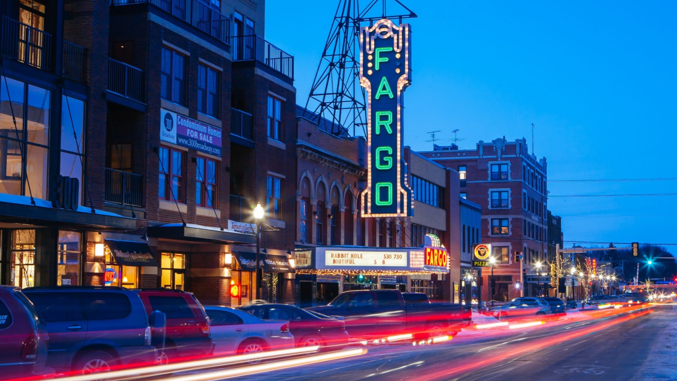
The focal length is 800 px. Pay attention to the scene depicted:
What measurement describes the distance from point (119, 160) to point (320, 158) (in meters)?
15.3

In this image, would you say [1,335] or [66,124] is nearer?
[1,335]

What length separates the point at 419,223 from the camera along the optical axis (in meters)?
53.6

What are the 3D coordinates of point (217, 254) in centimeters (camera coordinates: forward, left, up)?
(3225, 485, -259)

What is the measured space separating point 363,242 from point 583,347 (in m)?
21.7

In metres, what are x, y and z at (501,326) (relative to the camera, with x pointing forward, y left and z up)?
(40.43, -8.21, -6.85)

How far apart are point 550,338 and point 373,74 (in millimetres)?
18609

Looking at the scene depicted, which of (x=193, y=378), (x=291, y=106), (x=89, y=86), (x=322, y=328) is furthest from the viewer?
(x=291, y=106)

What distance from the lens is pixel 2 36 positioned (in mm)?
22986

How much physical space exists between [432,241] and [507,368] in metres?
25.9

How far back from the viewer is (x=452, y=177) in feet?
201

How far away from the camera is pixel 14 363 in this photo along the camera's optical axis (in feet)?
37.9

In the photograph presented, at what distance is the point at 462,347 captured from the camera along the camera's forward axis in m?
24.3

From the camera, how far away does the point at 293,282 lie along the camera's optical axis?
37818 millimetres

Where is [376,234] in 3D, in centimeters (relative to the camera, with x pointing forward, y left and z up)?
(4767, -227, -262)

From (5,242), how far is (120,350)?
11579 mm

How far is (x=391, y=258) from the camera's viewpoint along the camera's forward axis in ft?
131

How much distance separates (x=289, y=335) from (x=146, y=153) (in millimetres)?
11071

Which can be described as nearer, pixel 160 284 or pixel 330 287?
pixel 160 284

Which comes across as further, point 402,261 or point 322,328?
point 402,261

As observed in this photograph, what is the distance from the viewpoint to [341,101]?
44.3m

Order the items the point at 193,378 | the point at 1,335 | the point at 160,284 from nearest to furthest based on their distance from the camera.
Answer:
1. the point at 1,335
2. the point at 193,378
3. the point at 160,284

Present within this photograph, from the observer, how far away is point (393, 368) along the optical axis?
17.8m
